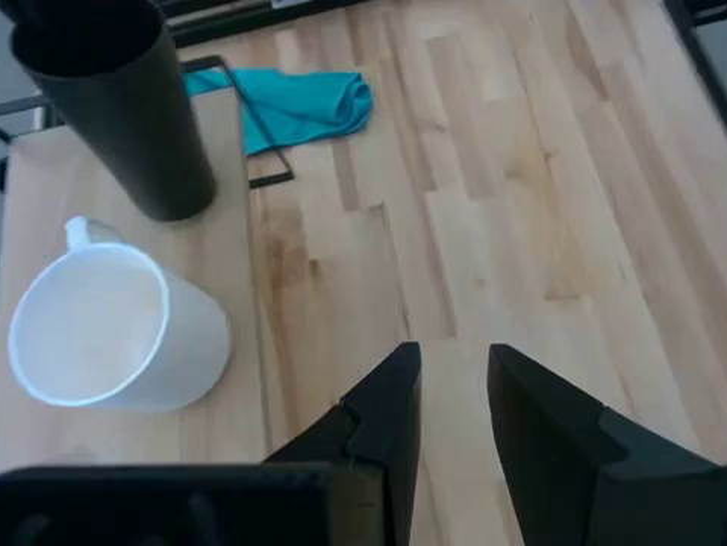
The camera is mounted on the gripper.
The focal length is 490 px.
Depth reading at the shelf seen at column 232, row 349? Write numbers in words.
Three hundred forty-four millimetres.
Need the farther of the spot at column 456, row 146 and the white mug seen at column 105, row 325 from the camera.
The spot at column 456, row 146.
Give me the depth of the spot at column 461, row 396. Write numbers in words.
Four hundred forty-four millimetres.
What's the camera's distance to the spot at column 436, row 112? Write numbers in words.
Five hundred forty-six millimetres.
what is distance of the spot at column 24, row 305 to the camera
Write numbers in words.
Two hundred seventy-five millimetres.
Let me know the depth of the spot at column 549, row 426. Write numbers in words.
Sixty-eight millimetres.
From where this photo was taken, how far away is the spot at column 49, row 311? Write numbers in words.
Two hundred eighty-two millimetres.
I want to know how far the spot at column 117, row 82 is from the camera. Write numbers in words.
Two hundred sixty-one millimetres.
